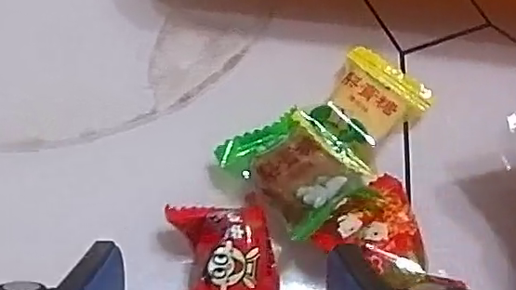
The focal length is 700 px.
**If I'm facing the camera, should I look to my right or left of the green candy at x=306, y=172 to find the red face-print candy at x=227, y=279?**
right

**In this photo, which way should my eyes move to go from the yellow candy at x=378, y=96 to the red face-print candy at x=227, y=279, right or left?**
left

